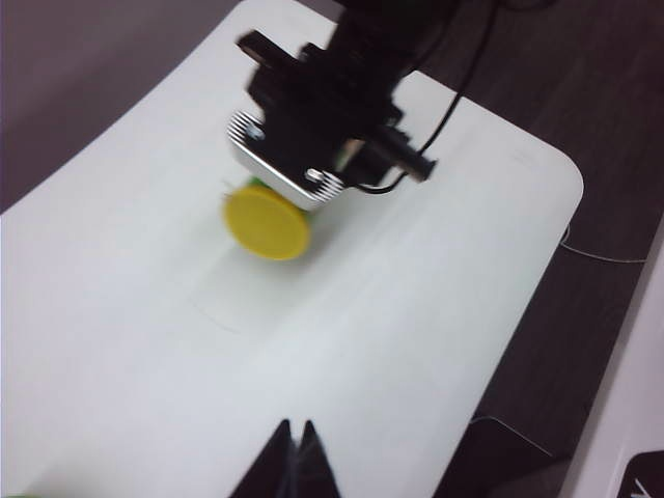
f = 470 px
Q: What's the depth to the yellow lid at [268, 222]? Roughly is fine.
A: 34 centimeters.
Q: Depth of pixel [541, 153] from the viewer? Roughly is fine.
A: 53 centimeters.
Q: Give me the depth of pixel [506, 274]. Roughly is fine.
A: 45 centimeters.
